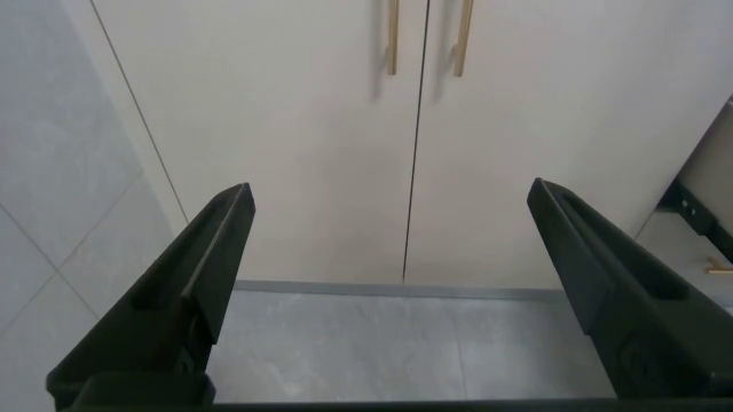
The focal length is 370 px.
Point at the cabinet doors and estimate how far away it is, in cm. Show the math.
Pixel: (517, 172)
Endpoints: (419, 144), (695, 144)
Apparent size = 695 - 419 = 276 px
Physical size ≈ 39.4 cm
Depth = focal length × physical size / apparent size = 370 × 39.4 / 276 = 52.8 cm
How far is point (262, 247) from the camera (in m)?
0.718
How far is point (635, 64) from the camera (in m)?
0.452
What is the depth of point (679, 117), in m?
0.492
